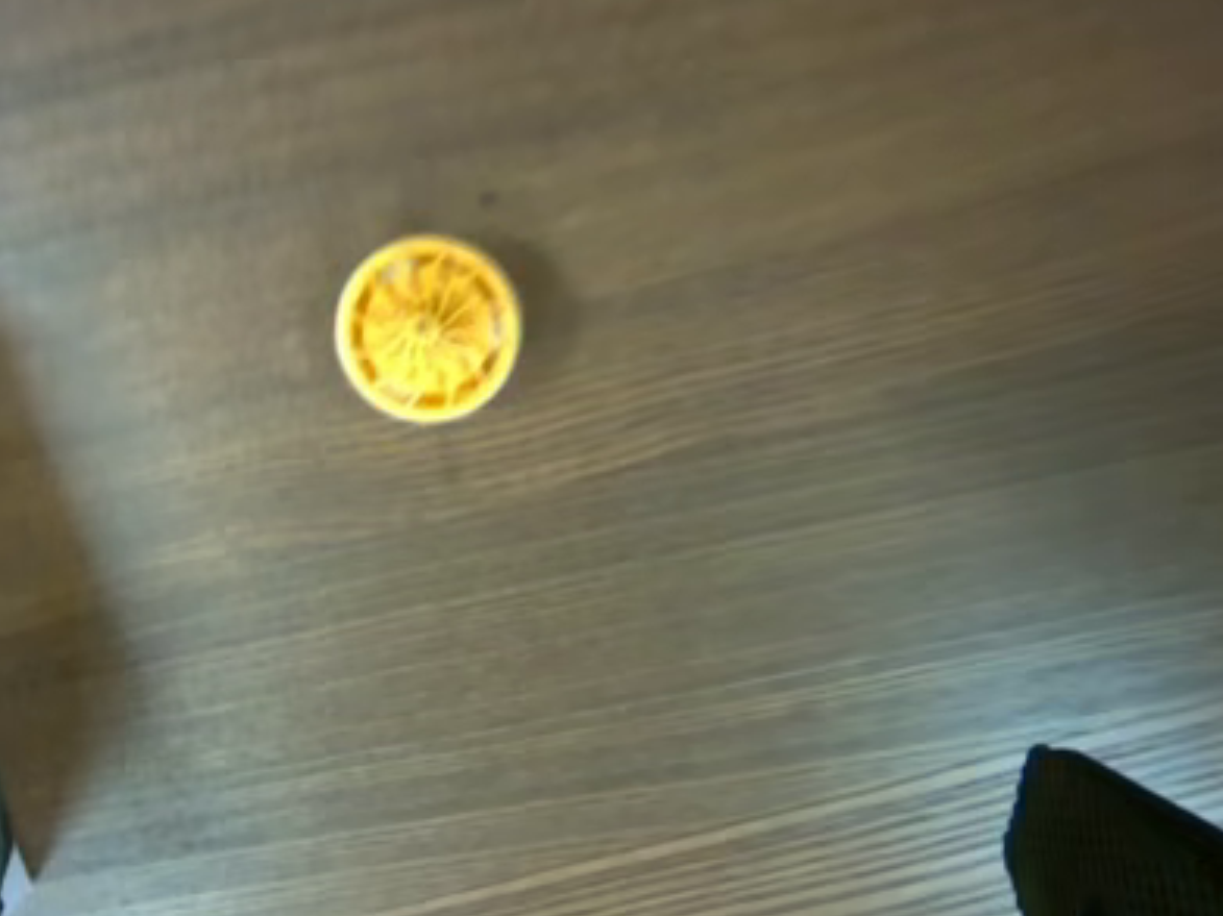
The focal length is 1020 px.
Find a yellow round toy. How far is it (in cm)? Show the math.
Location: (433, 301)
Opposite edges: (338, 306), (517, 351)
Apparent size = sqrt((517 - 338)^2 + (351 - 306)^2) = 185 px
Actual size ≈ 5.1 cm
Distance = focal length * actual size / apparent size = 1020 * 5.1 / 185 = 28.1 cm
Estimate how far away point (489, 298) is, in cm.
28.3
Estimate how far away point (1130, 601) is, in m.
0.315
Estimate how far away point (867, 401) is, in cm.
31.0
